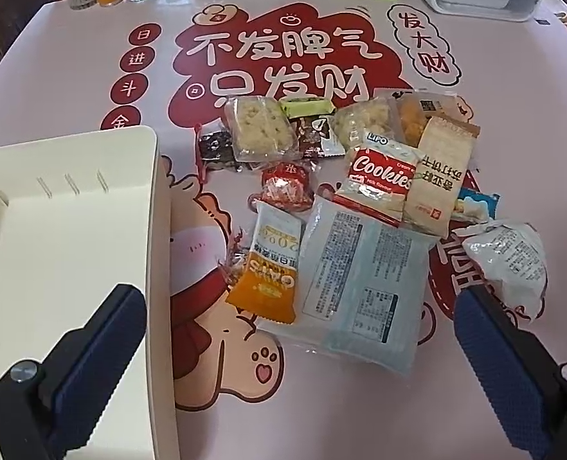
Q1. How much more distant from the viewpoint is the spot at pixel <110, 74> than the spot at pixel <343, 263>?
1: 5.7 inches
2: 2.9 inches
A1. 1

Q2. How far does the camera sit from the spot at pixel <428, 71>?
1: 19.3 inches
2: 76.8 inches
3: 38.5 inches
A2. 1

Q3. Depth estimate for the spot at pixel <492, 113>, please.
1: 25.2 inches
2: 17.9 inches
A3. 2

Q4. Now find how far the spot at pixel <492, 113> is from the spot at pixel <110, 74>.
1: 20.7 inches
2: 10.7 inches
3: 5.6 inches
4: 39.8 inches
A4. 1

Q5. depth of the spot at pixel <359, 35>
1: 12.7 inches
2: 20.7 inches
A5. 2

Q6. Say the depth of the spot at pixel <121, 79>.
1: 29.8 inches
2: 11.9 inches
3: 18.9 inches
A6. 3

Q7. In this image, is the spot at pixel <373, 17> over 45 inches away from the camera?
1: Yes
2: No
A7. 2

Q8. Distance of the spot at pixel <121, 79> relative to the spot at pixel <428, 71>?
1: 26.6 inches
2: 16.7 inches
A8. 2

